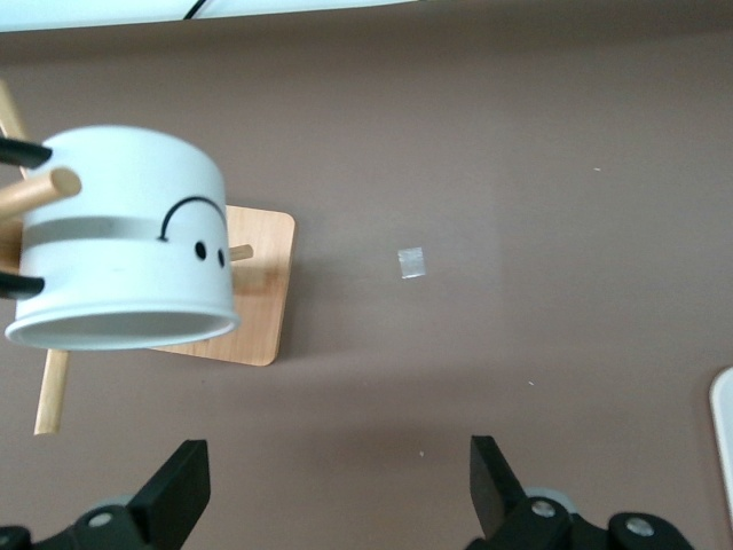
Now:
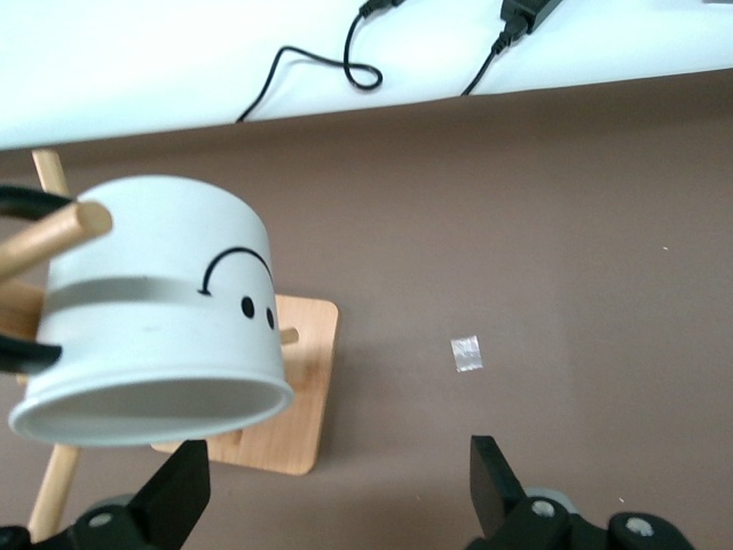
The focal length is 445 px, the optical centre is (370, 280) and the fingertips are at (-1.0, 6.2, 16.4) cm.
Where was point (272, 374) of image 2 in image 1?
[221, 306]
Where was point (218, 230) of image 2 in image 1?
[174, 181]
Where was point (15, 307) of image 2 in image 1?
[0, 238]
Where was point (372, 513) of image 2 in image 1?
[327, 396]
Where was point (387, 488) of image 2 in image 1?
[340, 376]
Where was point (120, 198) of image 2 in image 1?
[83, 149]
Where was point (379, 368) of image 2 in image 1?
[333, 274]
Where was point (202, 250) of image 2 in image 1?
[160, 200]
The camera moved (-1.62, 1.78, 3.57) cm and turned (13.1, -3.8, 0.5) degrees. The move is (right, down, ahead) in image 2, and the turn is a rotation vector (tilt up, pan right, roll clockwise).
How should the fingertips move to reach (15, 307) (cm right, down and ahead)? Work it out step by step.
Match in image 1: (0, 238)
Lens distortion: small
Corrected for the turn = (0, 238) rotated by (-13.1, 3.8, -0.5) degrees = (46, 343)
Parallax in y = 343 − 307 = 36 px
Pixels from centre = 343 − 280 = 63 px
Depth = (focal length × move down − pixels from centre × move ahead) ÷ parallax = (445 × 1.78 − 63 × 3.57) ÷ 36 = (792.1 − 224.91) ÷ 36 = 567.19 ÷ 36 = 15.8 cm
Right of the camera = (x − centre x) × depth ÷ focal length = (15 − 370) × 15.8 ÷ 445 = -12.6 cm
Down from the camera = (y − centre y) × depth ÷ focal length = (307 − 280) × 15.8 ÷ 445 = 1.0 cm
Offset = (right, down, depth) − fingertips = (-12.6, 1.0, 15.8) − (-1.0, 6.2, 16.4) = (-11.6, -5.2, -0.6) cm
Between the fingers? no
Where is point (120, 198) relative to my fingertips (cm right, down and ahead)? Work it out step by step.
Match in image 1: (83, 149)
Lens distortion: small
Corrected for the turn = (83, 149) rotated by (-13.1, 3.8, -0.5) degrees = (132, 259)
Parallax in y = 259 − 198 = 61 px
Pixels from centre = 259 − 280 = -21 px
Depth = (focal length × move down − pixels from centre × move ahead) ÷ parallax = (445 × 1.78 − (-21) × 3.57) ÷ 61 = (792.1 − (-74.97)) ÷ 61 = 867.07 ÷ 61 = 14.2 cm
Right of the camera = (x − centre x) × depth ÷ focal length = (120 − 370) × 14.2 ÷ 445 = -8.0 cm
Down from the camera = (y − centre y) × depth ÷ focal length = (198 − 280) × 14.2 ÷ 445 = -2.6 cm
Offset = (right, down, depth) − fingertips = (-8.0, -2.6, 14.2) − (-1.0, 6.2, 16.4) = (-7.0, -8.8, -2.2) cm
Between the fingers? no
